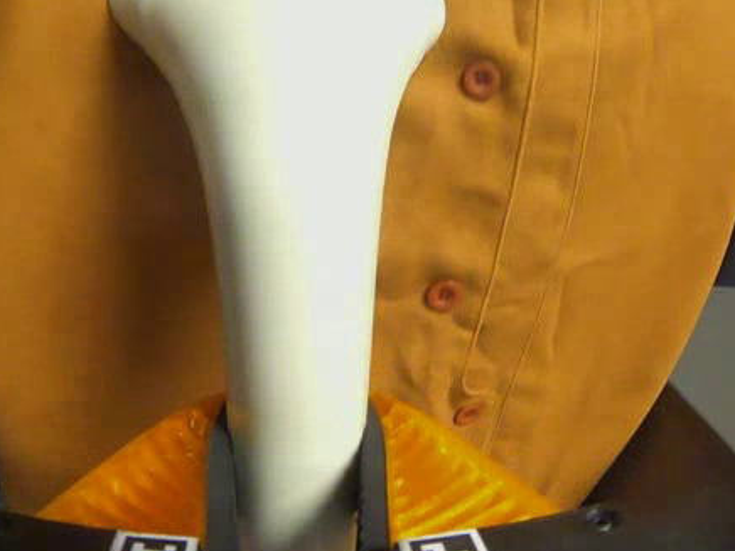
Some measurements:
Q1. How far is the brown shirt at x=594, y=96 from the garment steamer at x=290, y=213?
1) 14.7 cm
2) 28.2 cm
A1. 1)

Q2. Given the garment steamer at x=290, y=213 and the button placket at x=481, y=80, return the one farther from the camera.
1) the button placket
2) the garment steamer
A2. 1)

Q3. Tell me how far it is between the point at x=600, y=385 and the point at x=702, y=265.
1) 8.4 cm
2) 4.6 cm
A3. 1)

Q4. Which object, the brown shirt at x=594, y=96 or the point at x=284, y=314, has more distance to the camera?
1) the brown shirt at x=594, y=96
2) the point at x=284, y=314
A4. 1)

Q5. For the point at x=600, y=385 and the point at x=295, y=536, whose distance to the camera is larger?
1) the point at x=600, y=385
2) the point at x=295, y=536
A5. 1)

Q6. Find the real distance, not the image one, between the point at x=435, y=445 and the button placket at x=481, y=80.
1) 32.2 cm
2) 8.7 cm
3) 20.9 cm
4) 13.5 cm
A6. 4)

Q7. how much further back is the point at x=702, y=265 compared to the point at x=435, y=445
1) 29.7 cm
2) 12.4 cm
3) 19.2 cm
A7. 2)

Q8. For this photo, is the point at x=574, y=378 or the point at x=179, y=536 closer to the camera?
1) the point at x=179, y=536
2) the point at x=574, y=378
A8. 1)

